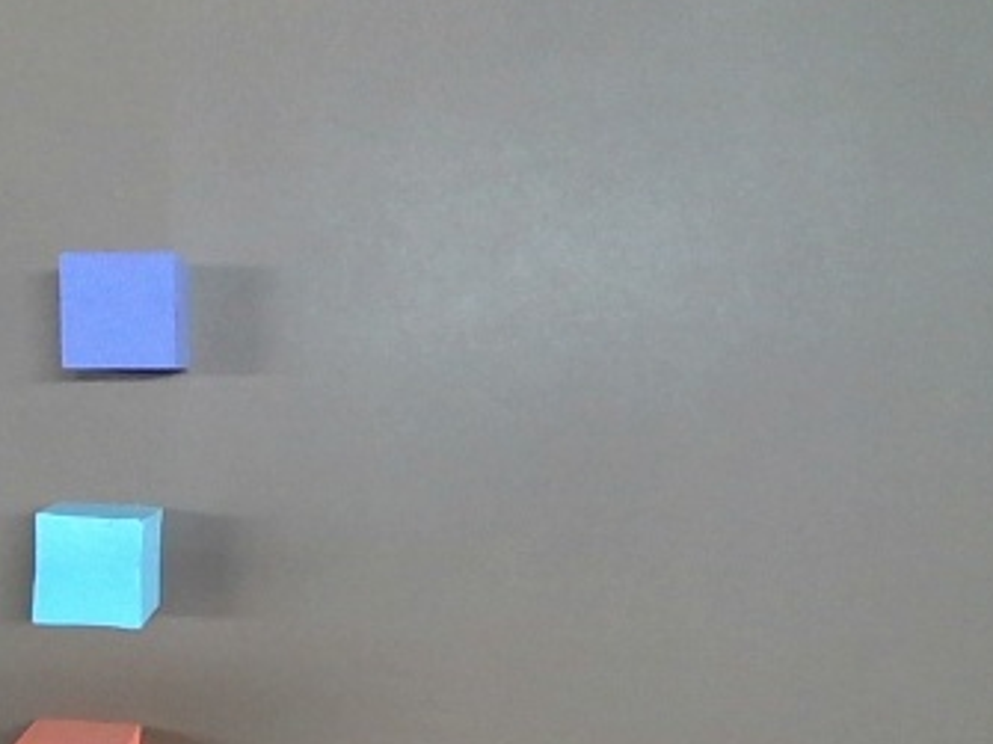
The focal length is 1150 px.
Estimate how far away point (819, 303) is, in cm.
64.6
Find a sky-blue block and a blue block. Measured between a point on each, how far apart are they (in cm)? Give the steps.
Sky-blue block: at (96, 549), depth ≈ 60.2 cm
Blue block: at (123, 297), depth ≈ 59.5 cm
Gap in the image plane ≈ 13.2 cm
Depth gap = 60.2 - 59.5 = 0.7 cm
Distance = √(gap in the image plane² + depth gap²) = √(13.2² + 0.7²) = 13.2 cm
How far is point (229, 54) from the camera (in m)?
0.635
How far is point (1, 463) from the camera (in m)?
0.663
